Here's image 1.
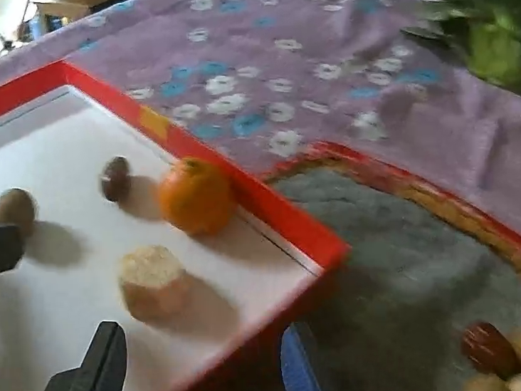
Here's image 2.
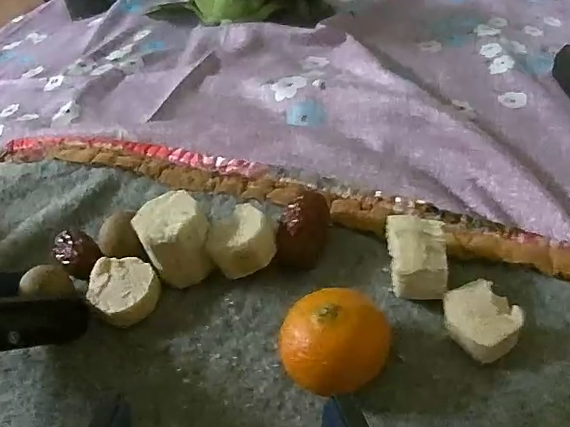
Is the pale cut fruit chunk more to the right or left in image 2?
Left
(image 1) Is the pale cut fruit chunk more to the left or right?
Left
